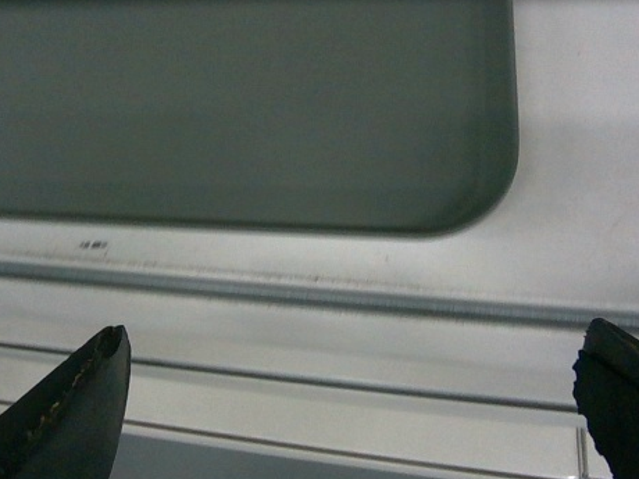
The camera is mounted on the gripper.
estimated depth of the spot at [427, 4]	9.2in
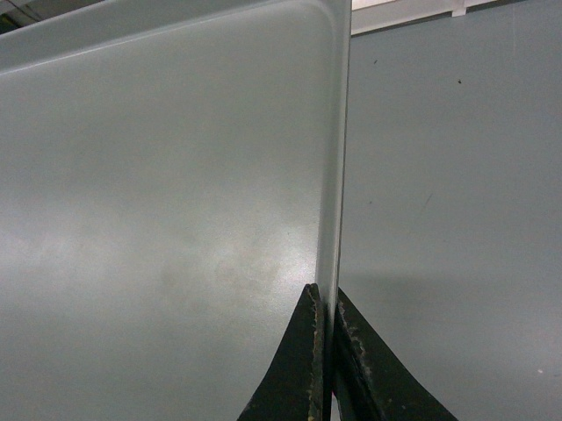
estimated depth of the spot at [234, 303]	4.4in
